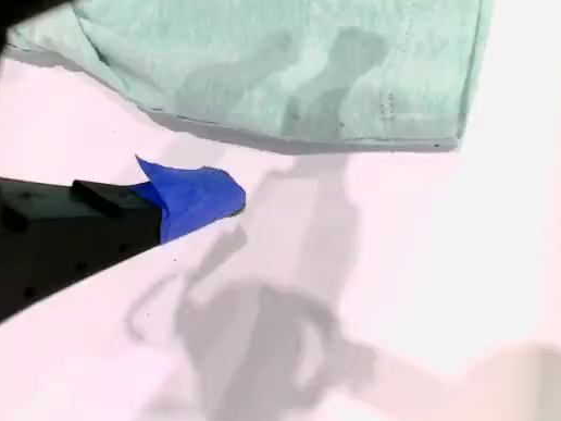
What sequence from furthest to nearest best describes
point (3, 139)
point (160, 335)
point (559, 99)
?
point (3, 139)
point (160, 335)
point (559, 99)

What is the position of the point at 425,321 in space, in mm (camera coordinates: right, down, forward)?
(36, 30, 116)

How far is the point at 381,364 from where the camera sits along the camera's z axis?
121mm

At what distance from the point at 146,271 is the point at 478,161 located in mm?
114

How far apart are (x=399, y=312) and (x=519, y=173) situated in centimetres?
4.6

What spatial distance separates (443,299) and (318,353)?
0.038m

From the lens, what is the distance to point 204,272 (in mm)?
151

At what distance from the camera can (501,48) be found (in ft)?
0.369

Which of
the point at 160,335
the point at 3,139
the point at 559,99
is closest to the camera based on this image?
the point at 559,99

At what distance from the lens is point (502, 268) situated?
10.8 cm

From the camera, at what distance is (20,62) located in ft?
0.714

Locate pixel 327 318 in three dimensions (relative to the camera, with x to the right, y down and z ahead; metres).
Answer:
(0.013, 0.033, 0.128)

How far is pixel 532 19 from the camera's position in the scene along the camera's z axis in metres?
0.110

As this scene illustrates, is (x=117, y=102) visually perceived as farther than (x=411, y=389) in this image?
Yes

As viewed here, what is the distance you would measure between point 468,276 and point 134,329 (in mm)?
113

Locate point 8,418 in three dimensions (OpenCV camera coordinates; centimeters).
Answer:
(-11.1, 9.4, 19.8)

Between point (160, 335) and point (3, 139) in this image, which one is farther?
point (3, 139)

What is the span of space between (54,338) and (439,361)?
0.144m

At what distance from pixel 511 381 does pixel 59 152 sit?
18.3cm

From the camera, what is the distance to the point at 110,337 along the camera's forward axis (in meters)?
0.171

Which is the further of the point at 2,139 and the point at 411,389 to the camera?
the point at 2,139

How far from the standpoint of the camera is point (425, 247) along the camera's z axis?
116 mm

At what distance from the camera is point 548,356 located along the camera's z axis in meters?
0.104
